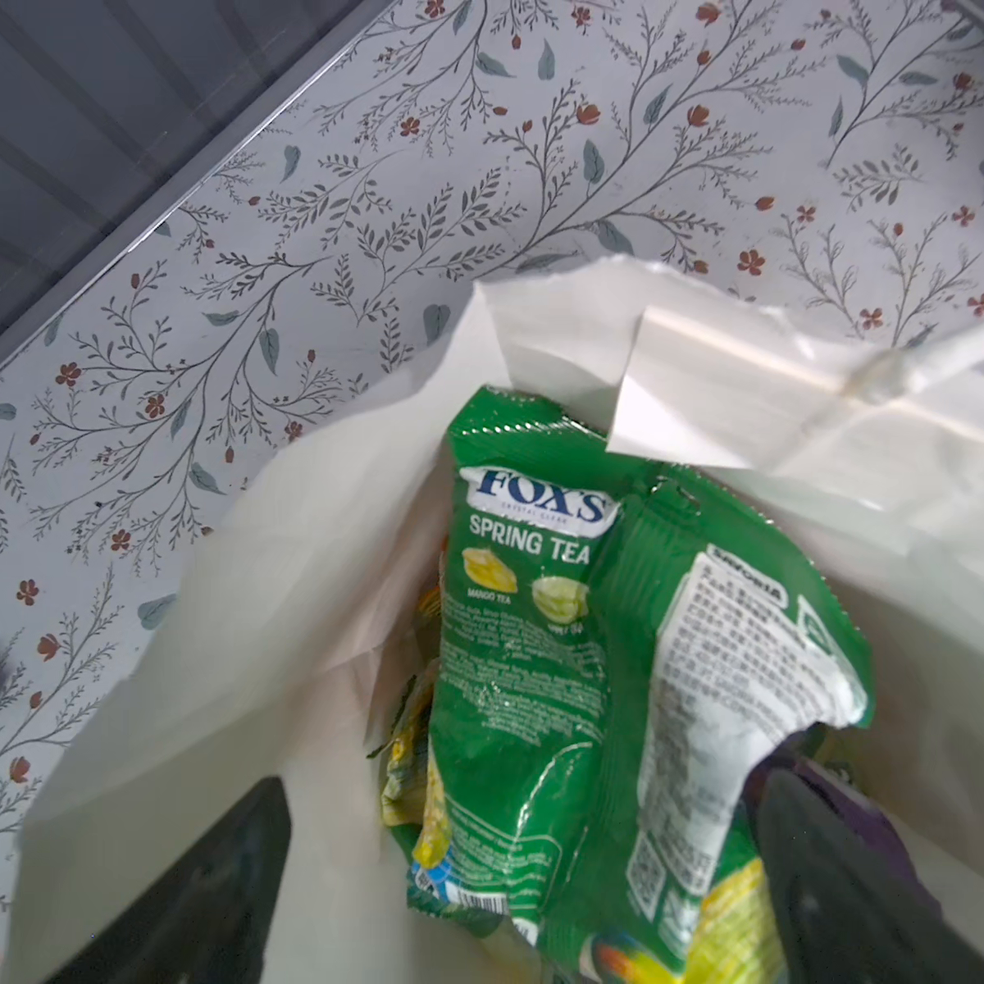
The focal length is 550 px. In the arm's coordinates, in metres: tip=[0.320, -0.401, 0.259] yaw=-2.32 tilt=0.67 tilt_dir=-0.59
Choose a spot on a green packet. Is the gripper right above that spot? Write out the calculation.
Green packet: at (650, 640)
Going straight down, the gripper lands at: (545, 734)
Gap right in the image ~ 0.026 m
Gap up in the image ~ 0.025 m
Image right, in the arm's axes = (cos(yaw), sin(yaw)) = (cos(-2.32), sin(-2.32)) = (-0.681, -0.732)
Image up, in the arm's axes = (-sin(yaw), cos(yaw)) = (0.732, -0.681)
Move = gap right * image right + gap up * image up = 0.026 * (-0.681, -0.732) + 0.025 * (0.732, -0.681) = (0.001, -0.036) m
Target = tip + move = (0.320, -0.401) + (0.001, -0.036) = (0.321, -0.437) m
Length of the move = sqrt(0.001**2 + (-0.036)**2) = 0.036 m
Lined up (within 0.02 m)? 0.036 >= 0.02, so no
